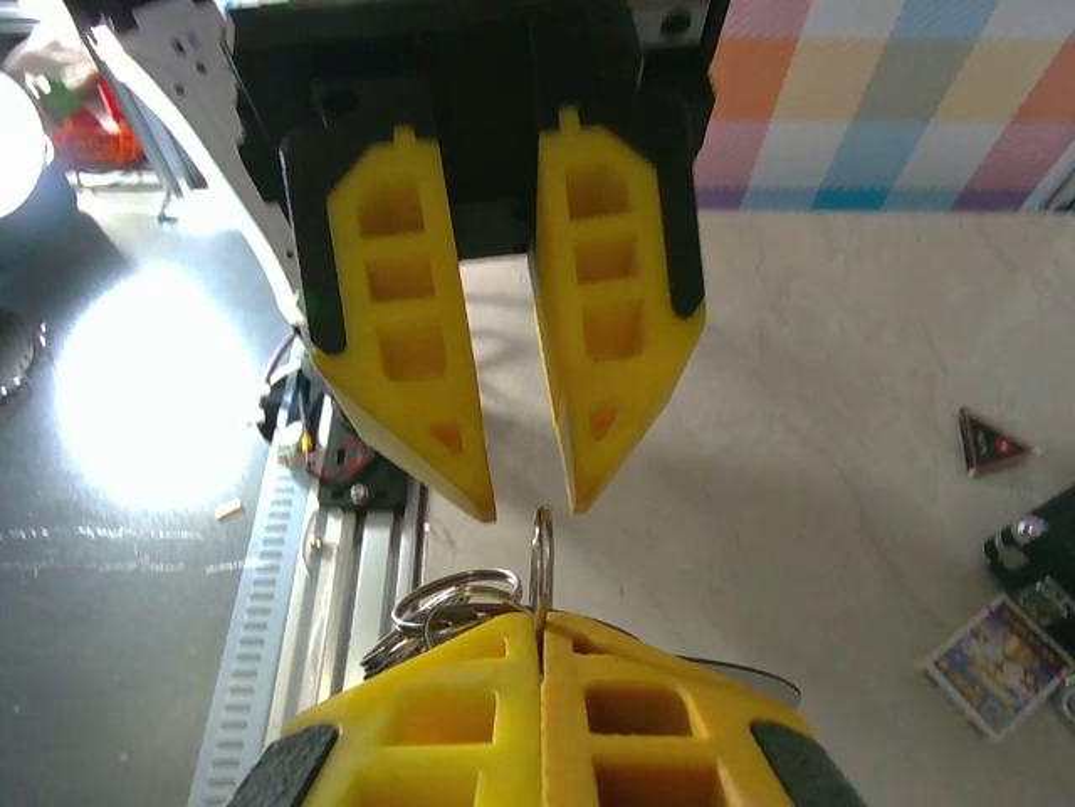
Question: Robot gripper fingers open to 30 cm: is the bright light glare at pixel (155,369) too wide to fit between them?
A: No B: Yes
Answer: A

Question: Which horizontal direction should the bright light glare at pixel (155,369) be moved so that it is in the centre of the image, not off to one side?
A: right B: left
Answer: A

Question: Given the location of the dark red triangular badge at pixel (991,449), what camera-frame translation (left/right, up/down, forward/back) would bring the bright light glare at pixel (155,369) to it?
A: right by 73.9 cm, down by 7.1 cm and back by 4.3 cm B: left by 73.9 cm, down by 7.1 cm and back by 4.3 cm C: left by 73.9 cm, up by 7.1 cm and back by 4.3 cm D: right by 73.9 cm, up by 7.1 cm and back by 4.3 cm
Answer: A

